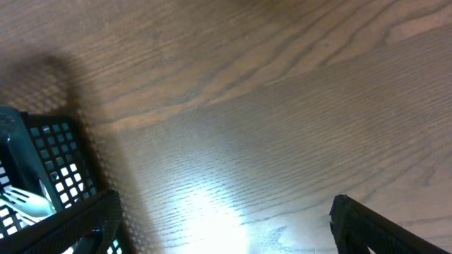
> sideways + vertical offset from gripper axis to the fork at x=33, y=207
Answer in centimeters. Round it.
Left: 24 cm / down: 14 cm
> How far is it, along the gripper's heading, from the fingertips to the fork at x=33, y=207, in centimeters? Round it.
14 cm
